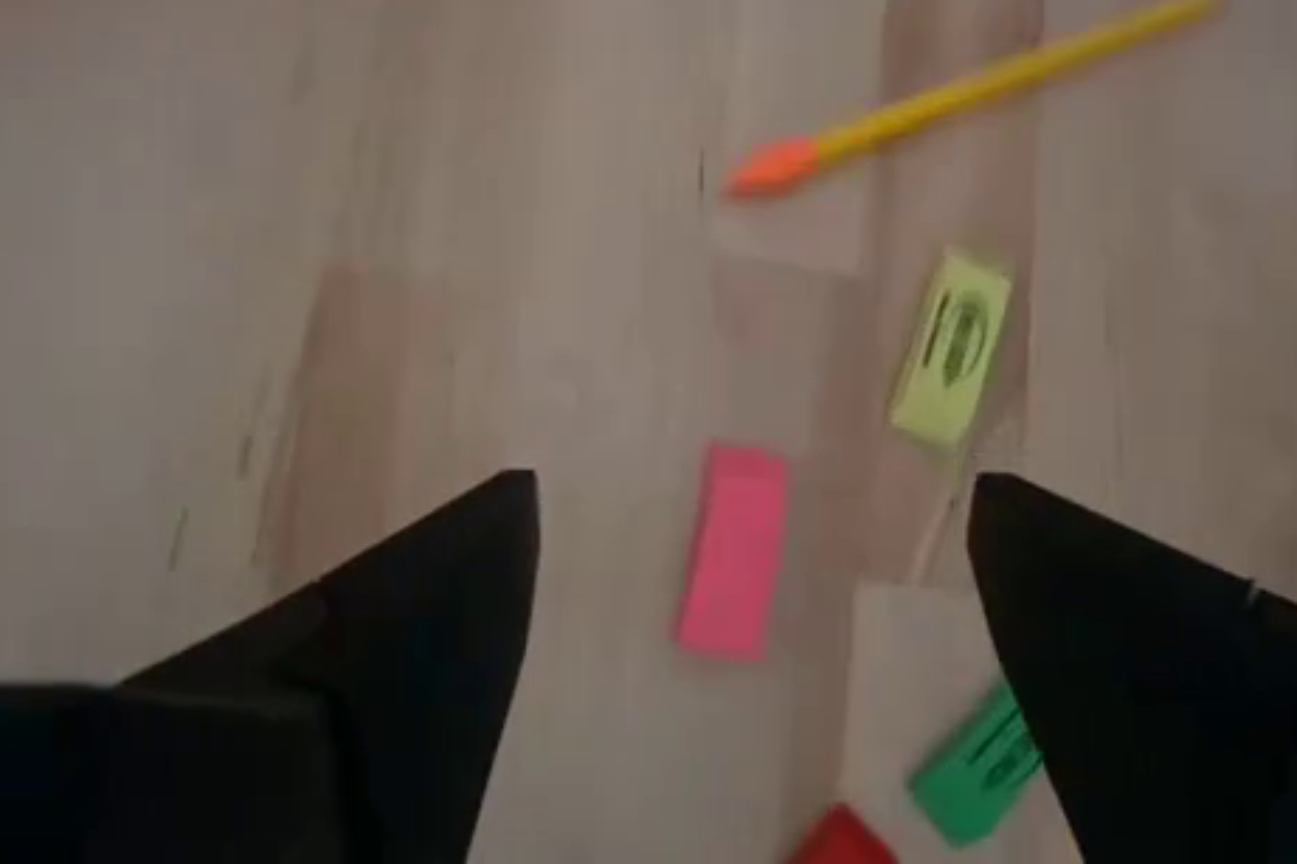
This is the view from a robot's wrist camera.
Query: Judging from the image, how far is the pink eraser at pixel <738, 544> from the yellow eraser at pixel <952, 350> in metres? Number only.
Result: 0.078
Query: how wide the pink eraser at pixel <738, 544> is in metres? Number only.
Result: 0.023
Query: What's the distance from my viewpoint to the pencil at pixel <980, 94> in metres? Number only.
Result: 0.256
Query: Let me know the length of the pink eraser at pixel <738, 544>. Report lengths in metres. Number only.
Result: 0.052
Query: How far is the green eraser at pixel <986, 758> from the pencil at pixel <980, 94> in metres? Number only.
Result: 0.178
